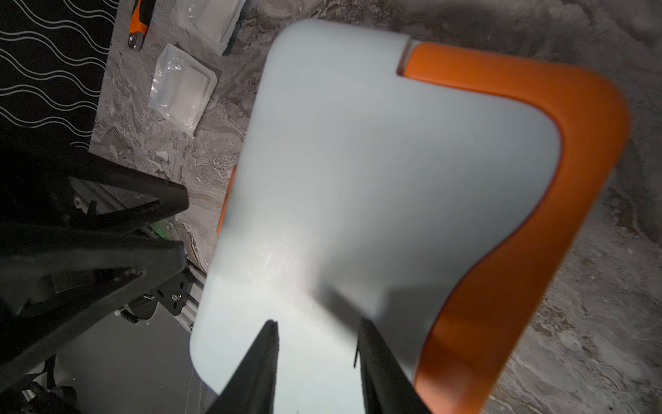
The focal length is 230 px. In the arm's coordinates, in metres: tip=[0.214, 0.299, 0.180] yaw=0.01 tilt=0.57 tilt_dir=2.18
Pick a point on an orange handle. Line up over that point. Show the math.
Orange handle: pixel (583, 166)
Spot straight below the gripper: (334, 315)
Gap right in the image ≈ 0.088 m
Gap up in the image ≈ 0.063 m
Image right, in the arm's axes = (cos(yaw), sin(yaw)) = (cos(0.01), sin(0.01)) = (1.000, 0.010)
Image up, in the arm's axes = (-sin(yaw), cos(yaw)) = (-0.010, 1.000)
Move = gap right × image right + gap up × image up = 0.088 × (1.000, 0.010) + 0.063 × (-0.010, 1.000) = (0.087, 0.064) m
Goal = tip + move = (0.214, 0.299) + (0.087, 0.064) = (0.301, 0.363) m
Distance to move = √(0.087² + 0.064²) = 0.108 m
Already lined up (within 0.02 m)? 0.108 ≥ 0.02, so no
